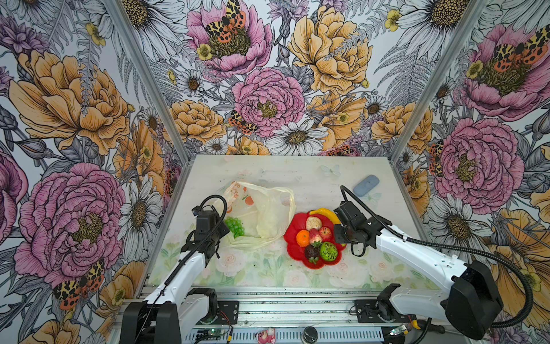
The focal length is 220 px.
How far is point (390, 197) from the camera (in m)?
1.08
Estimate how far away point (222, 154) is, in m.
1.27
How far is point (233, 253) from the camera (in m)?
0.89
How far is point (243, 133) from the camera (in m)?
1.15
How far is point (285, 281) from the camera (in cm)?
82.4
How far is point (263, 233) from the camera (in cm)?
92.1
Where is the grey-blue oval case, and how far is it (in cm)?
(367, 184), 108.8 cm
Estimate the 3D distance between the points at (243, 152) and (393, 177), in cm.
83.6
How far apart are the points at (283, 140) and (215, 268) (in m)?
0.71
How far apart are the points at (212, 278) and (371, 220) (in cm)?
62.3
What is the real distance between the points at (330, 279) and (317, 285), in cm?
5.6
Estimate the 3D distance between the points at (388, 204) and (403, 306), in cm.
52.6
